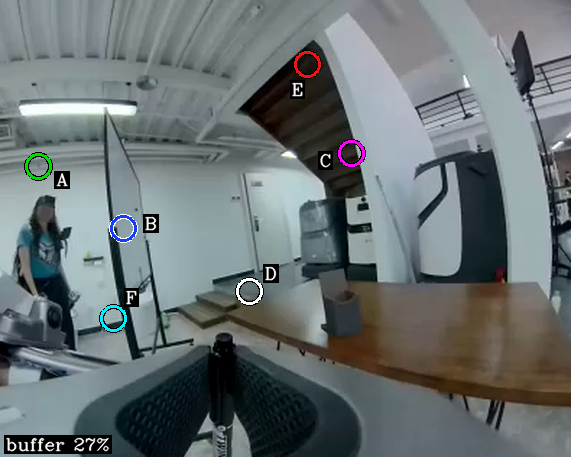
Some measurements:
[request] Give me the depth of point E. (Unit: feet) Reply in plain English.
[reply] Approximately 6.5ft.
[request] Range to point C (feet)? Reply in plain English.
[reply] Estimated at 9.8ft.
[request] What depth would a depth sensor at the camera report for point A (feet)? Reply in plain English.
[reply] The camera is 5.5ft from point A.
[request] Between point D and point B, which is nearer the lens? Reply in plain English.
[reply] Point B, it seems.
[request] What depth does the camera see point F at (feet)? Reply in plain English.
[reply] That's 7.1ft.
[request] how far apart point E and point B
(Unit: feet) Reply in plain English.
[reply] Around 7.4ft, point to point.
